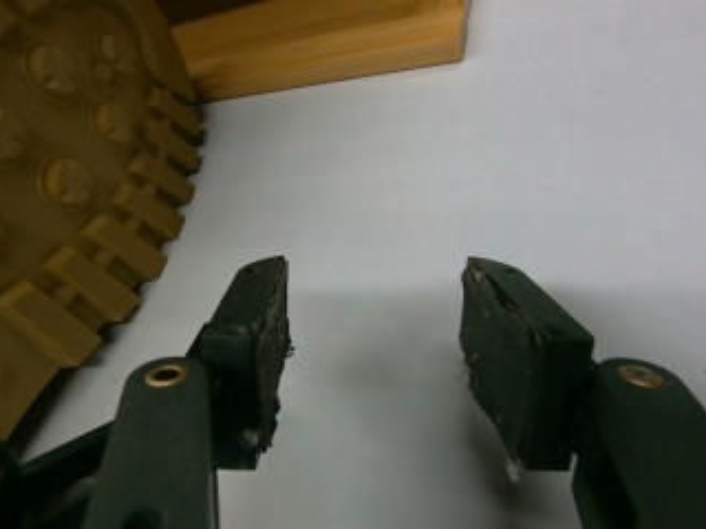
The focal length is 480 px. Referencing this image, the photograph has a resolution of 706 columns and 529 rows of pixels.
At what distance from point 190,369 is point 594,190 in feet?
0.369

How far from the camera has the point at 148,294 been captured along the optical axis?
0.527ft

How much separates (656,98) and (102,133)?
0.164m

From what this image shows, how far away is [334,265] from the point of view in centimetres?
14.4

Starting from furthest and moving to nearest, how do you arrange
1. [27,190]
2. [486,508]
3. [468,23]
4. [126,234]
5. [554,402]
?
1. [468,23]
2. [126,234]
3. [27,190]
4. [486,508]
5. [554,402]

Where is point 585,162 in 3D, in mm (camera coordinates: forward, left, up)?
(136, -65, 29)

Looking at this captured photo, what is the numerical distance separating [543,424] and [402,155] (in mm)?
109

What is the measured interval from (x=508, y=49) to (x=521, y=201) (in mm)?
71

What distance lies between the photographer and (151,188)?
16.1 centimetres

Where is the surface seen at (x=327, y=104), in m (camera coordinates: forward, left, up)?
(0.189, 0.010, 0.063)

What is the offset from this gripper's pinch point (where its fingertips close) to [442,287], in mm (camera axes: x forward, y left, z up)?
(16, -19, 0)

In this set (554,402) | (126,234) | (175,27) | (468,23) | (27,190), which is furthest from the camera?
(175,27)

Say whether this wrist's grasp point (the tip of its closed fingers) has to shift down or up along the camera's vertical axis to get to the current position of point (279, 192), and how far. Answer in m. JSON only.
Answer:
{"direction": "up", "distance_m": 0.032}

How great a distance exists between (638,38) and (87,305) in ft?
0.627

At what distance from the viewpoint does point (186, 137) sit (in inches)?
7.44

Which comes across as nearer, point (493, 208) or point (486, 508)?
point (486, 508)

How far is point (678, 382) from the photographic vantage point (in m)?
0.065

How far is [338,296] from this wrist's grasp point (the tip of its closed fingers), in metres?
0.026

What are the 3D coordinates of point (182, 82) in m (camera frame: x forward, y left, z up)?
(0.188, 0.068, 0.073)

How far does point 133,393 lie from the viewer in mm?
65

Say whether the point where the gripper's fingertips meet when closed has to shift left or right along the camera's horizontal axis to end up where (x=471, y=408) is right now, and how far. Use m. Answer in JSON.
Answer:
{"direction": "right", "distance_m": 0.022}

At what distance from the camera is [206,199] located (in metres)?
0.180

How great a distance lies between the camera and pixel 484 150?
15.0 cm

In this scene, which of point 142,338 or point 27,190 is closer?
point 27,190

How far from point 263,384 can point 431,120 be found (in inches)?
4.73

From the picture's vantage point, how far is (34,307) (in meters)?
0.123

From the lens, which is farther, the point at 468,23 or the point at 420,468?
the point at 468,23
